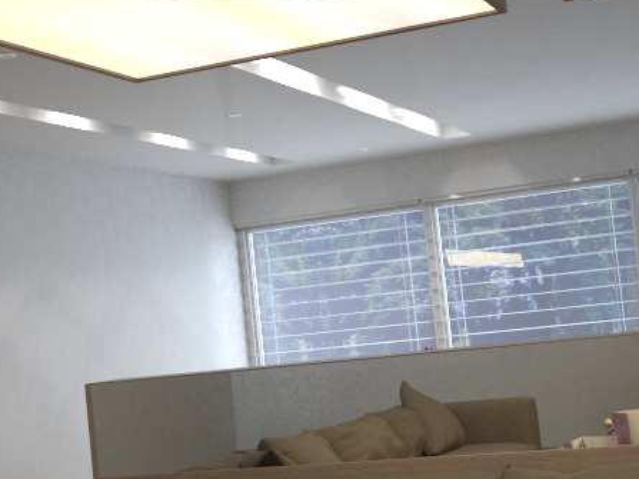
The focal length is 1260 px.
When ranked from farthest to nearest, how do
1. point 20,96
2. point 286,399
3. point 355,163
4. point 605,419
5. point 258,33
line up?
point 355,163 → point 20,96 → point 286,399 → point 605,419 → point 258,33

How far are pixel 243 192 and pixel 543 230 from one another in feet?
8.89

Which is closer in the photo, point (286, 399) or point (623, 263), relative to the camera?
point (286, 399)

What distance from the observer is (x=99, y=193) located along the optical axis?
9377 mm

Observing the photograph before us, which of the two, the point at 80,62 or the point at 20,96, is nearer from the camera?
the point at 80,62

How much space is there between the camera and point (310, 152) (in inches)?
393

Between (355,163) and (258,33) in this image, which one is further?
(355,163)

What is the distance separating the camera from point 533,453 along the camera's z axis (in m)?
3.75

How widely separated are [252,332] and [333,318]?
2.53 ft

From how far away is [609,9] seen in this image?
6091mm

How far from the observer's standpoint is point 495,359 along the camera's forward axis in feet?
12.5

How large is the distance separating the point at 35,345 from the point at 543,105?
3.84 m

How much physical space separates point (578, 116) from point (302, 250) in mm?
2935

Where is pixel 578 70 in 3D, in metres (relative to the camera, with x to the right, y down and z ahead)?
(1.56, -1.02, 7.62)

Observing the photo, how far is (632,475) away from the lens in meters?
3.36

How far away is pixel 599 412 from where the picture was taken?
12.1 feet

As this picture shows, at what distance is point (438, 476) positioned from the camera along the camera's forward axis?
3.65m

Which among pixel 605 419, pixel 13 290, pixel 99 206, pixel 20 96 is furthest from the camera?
pixel 99 206

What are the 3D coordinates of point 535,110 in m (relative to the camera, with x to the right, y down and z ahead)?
(1.54, -0.92, 9.02)

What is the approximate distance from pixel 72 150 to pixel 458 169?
3.40m

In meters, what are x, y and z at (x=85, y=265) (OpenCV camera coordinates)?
(-1.68, 0.19, 9.09)

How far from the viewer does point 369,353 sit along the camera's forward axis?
1100 centimetres

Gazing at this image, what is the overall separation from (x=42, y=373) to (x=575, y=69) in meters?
3.99
